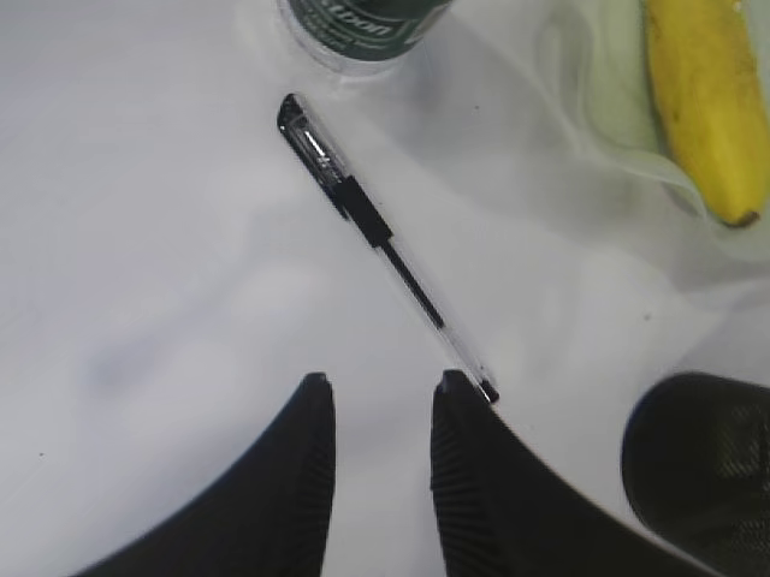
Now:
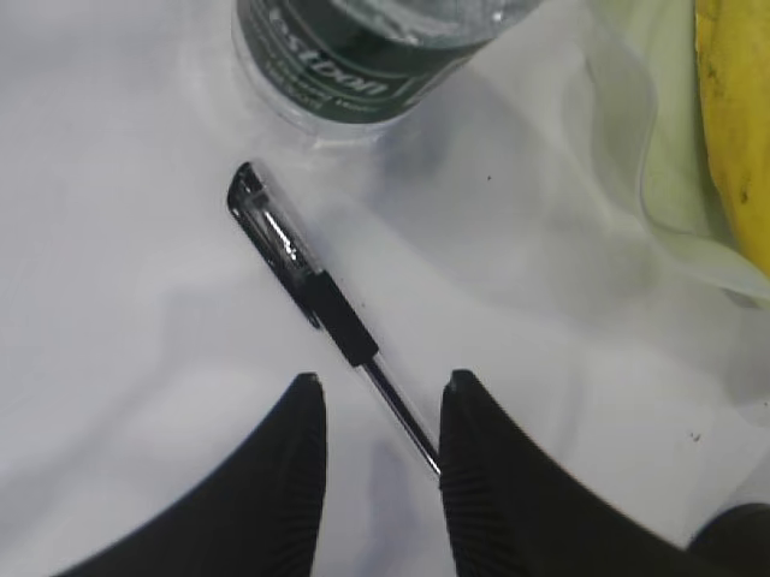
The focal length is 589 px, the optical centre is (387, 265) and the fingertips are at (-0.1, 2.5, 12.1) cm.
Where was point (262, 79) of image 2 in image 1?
[301, 29]
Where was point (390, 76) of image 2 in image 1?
[393, 20]
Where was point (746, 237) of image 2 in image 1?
[678, 149]
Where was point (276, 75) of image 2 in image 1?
[311, 24]
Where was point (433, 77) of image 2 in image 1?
[423, 20]
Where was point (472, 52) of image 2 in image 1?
out of view
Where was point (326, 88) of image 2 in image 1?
[348, 32]
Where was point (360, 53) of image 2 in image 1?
[372, 6]
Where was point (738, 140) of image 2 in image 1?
[672, 72]
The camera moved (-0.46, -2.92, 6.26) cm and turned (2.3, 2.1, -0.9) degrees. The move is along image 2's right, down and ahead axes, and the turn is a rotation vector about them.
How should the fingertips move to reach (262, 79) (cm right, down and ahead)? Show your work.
Same point in image 1: (301, 29)
Lens distortion: small
With the camera's turn undone = (301, 29) rotated by (-2.3, -2.1, 0.9) degrees = (284, 53)
Disparity in y = 53 - 79 = -26 px
Pixels from centre = 53 - 265 = -212 px
Depth = (focal length × move down - pixels from centre × move ahead) / disparity = (589 × (-2.92) - (-212) × 6.26) / (-26) = (-1719.88 - (-1327.12)) / (-26) = -392.76 / (-26) = 15.1 cm
Right of the camera = (x - centre x) × depth / focal length = (262 - 387) × 15.1 / 589 = -3.2 cm
Down from the camera = (y - centre y) × depth / focal length = (79 - 265) × 15.1 / 589 = -4.8 cm
From the fingertips = (right, down, depth) - fingertips = (-3.2, -4.8, 15.1) - (-0.1, 2.5, 12.1) = (-3.1, -7.3, 3.0) cm
Between the fingers? no
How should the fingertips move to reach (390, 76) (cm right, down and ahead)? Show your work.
Same point in image 1: (393, 20)
Lens distortion: small
With the camera's turn undone = (393, 20) rotated by (-2.3, -2.1, 0.9) degrees = (375, 47)
Disparity in y = 47 - 76 = -29 px
Pixels from centre = 47 - 265 = -218 px
Depth = (focal length × move down - pixels from centre × move ahead) / disparity = (589 × (-2.92) - (-218) × 6.26) / (-29) = (-1719.88 - (-1364.68)) / (-29) = -355.2 / (-29) = 12.2 cm
Right of the camera = (x - centre x) × depth / focal length = (390 - 387) × 12.2 / 589 = 0.1 cm
Down from the camera = (y - centre y) × depth / focal length = (76 - 265) × 12.2 / 589 = -3.9 cm
From the fingertips = (right, down, depth) - fingertips = (0.1, -3.9, 12.2) - (-0.1, 2.5, 12.1) = (0.2, -6.4, 0.1) cm
Between the fingers? no
